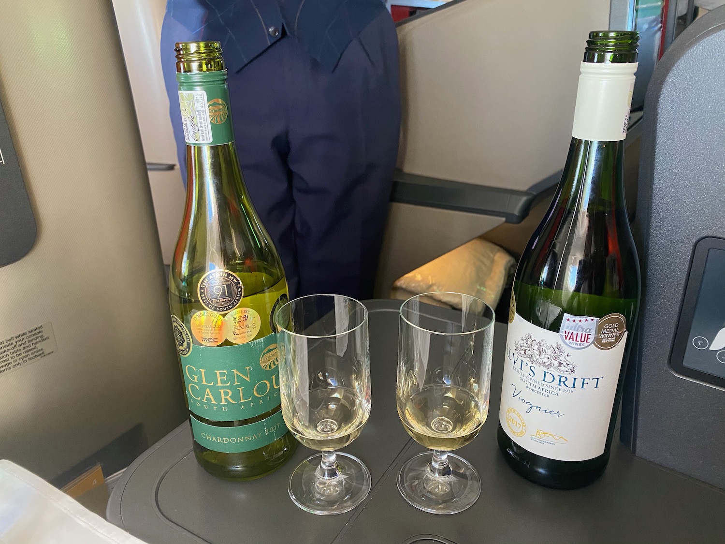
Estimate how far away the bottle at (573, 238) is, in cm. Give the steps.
Endpoints: (619, 31), (544, 486)
Real size ≈ 35.4 cm
Size in the image = √((619 − 544)² + (486 − 31)²) = 461 px
Focal length ≈ 540 px
Depth = focal length × real size / size in the image = 540 × 35.4 / 461 = 41.5 cm
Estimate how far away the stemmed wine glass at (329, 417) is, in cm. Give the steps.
Endpoints: (319, 294), (336, 514)
Real size ≈ 17.6 cm
Size in the image = √((336 − 319)² + (514 − 294)²) = 221 px
Depth = focal length × real size / size in the image = 540 × 17.6 / 221 = 43.0 cm
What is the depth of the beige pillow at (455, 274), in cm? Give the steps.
Endpoints: (393, 282), (501, 294)
Real size ≈ 19.9 cm
Size in the image = √((501 − 393)² + (294 − 282)²) = 109 px
Depth = focal length × real size / size in the image = 540 × 19.9 / 109 = 98.6 cm
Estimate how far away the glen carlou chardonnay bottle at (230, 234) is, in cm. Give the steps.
Endpoints: (213, 41), (238, 479)
Real size ≈ 35.3 cm
Size in the image = √((238 − 213)² + (479 − 41)²) = 439 px
Depth = focal length × real size / size in the image = 540 × 35.3 / 439 = 43.4 cm
